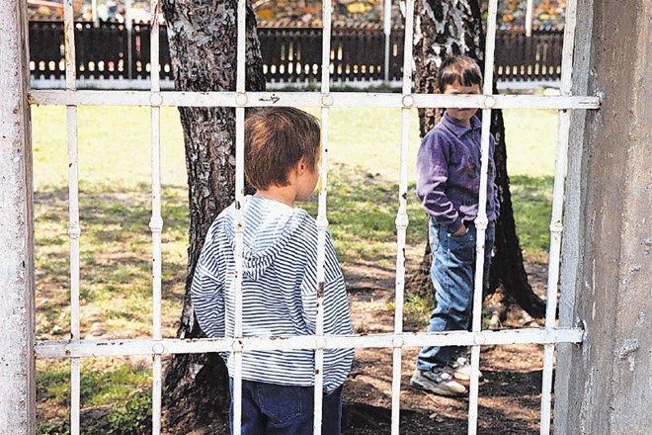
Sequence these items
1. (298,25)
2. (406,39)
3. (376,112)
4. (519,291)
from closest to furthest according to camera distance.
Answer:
(406,39) → (519,291) → (376,112) → (298,25)

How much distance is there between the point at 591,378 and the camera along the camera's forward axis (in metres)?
3.00

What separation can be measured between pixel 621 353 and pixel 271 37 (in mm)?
14974

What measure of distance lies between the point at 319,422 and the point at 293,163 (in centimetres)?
76

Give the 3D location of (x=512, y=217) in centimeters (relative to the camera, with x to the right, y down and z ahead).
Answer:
(107, 0, 579)

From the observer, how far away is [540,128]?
47.8 ft

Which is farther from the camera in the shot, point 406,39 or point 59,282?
point 59,282

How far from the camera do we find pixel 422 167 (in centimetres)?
438

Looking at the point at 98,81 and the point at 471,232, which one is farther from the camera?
the point at 98,81

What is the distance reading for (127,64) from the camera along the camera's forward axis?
1767 cm

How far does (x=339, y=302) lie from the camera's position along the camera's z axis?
299 cm

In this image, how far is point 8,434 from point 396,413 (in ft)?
3.51

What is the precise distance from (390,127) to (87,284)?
8.26m

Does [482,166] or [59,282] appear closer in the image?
[482,166]

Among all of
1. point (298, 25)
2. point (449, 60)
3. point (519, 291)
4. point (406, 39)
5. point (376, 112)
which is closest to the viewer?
point (406, 39)

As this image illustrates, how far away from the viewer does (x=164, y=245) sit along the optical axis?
7.68 meters

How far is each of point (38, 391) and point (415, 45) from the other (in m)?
2.80

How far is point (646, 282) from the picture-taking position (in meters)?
2.88

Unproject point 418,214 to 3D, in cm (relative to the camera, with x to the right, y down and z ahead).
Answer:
(84, -3, 917)

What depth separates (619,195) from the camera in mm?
2832

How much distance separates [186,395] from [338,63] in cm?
1444

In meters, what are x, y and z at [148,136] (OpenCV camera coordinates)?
(-2.25, -1.02, 12.86)

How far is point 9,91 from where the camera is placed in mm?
2508
